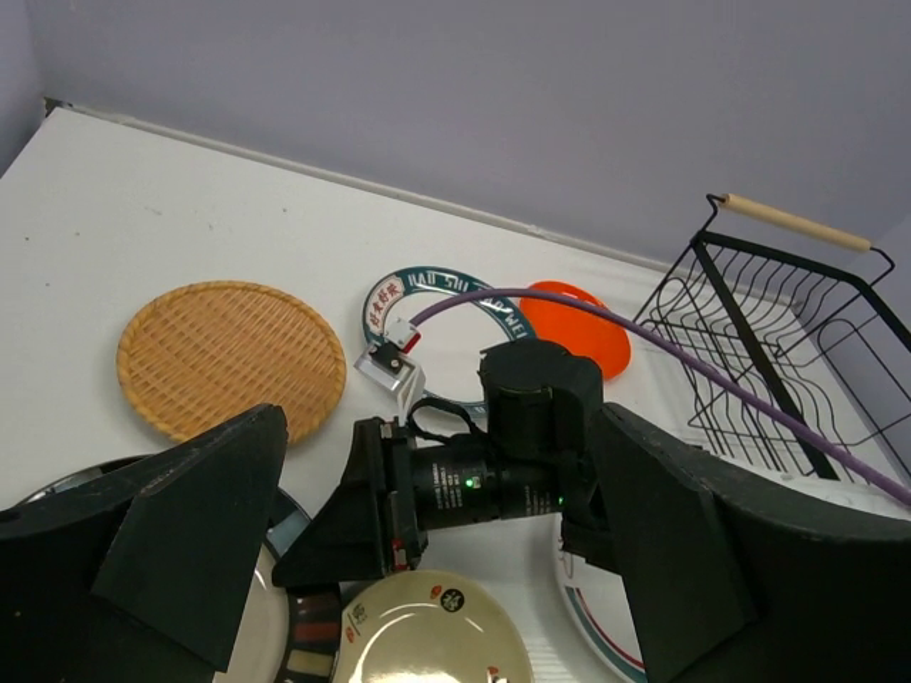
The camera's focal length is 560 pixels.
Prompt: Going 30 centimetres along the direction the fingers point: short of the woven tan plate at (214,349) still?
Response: No

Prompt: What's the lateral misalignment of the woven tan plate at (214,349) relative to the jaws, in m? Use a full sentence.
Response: The arm's lateral step to align the jaws with the woven tan plate at (214,349) is 0.200 metres left.

